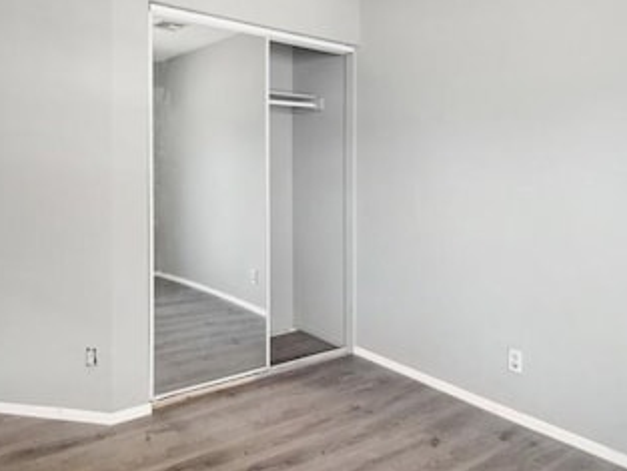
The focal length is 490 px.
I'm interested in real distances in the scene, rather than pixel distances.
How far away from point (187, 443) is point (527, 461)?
159cm

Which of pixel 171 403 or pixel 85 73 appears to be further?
pixel 171 403

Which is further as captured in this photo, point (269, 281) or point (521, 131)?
point (269, 281)

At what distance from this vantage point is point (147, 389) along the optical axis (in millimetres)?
2747

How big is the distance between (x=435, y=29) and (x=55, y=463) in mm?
3089

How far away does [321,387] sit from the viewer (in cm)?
322

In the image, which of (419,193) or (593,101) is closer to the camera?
(593,101)

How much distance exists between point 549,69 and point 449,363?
1.78 m

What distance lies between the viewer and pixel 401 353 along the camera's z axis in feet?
11.5

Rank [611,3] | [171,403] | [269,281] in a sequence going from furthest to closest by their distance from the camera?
[269,281] → [171,403] → [611,3]

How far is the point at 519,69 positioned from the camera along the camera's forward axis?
8.85 ft

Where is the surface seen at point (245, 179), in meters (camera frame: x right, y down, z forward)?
(-0.47, -0.39, 3.25)

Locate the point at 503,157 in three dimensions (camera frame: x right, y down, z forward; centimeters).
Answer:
(103, -46, 283)

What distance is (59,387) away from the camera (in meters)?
2.62

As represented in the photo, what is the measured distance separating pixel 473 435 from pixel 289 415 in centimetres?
94

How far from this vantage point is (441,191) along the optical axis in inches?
123

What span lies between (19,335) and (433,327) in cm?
240

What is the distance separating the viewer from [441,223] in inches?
125

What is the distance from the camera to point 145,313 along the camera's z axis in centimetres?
268

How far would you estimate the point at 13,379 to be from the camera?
261 cm

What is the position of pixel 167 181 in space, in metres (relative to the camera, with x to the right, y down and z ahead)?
(-0.92, -0.35, 2.99)

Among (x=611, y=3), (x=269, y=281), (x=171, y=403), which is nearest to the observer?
(x=611, y=3)

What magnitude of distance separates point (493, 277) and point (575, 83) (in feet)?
3.66
